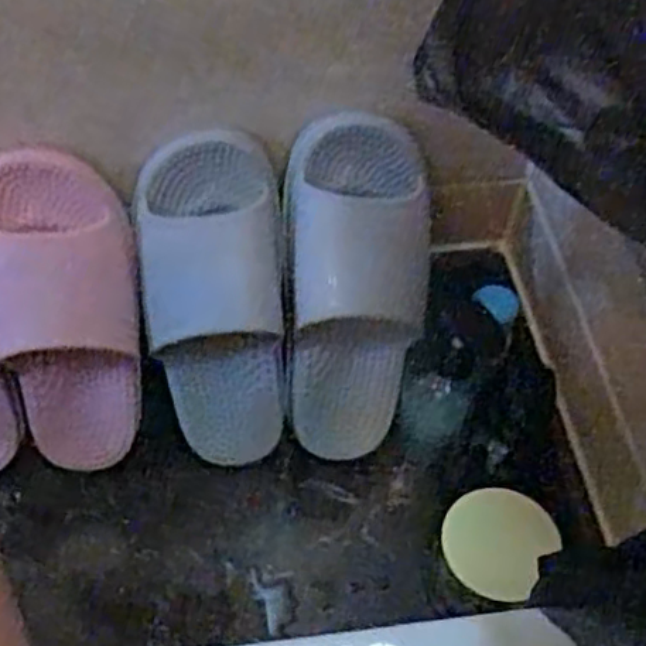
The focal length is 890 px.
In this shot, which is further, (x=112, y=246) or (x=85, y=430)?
(x=85, y=430)

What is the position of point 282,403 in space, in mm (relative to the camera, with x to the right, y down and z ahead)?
(-32, 63, 694)

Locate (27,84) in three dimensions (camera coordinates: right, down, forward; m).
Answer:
(-0.190, -0.153, 0.577)

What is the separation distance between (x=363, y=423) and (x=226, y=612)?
0.613 feet

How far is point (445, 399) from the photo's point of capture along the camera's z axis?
2.290ft

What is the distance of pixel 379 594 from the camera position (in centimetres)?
69.3

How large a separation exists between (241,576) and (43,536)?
0.16 meters

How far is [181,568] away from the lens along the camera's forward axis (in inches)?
27.18

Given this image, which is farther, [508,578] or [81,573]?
[81,573]

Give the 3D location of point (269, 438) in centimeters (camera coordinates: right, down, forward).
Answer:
(-4.4, 9.4, 71.8)

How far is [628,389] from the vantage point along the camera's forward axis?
567 millimetres

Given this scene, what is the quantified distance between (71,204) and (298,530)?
31.2 cm

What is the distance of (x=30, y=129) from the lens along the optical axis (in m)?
0.61

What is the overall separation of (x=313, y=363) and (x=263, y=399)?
0.160 ft

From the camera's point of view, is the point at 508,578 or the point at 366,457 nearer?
the point at 508,578

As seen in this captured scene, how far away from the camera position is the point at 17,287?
60.5 cm

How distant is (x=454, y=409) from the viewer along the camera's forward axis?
696 mm

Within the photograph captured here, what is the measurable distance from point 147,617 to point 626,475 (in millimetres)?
367

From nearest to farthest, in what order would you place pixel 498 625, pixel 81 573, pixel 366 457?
pixel 498 625 < pixel 81 573 < pixel 366 457

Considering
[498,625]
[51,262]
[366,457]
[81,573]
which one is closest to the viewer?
[498,625]

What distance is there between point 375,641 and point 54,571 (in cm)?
26.8

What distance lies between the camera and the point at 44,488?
2.239 ft

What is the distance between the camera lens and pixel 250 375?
66.6 centimetres
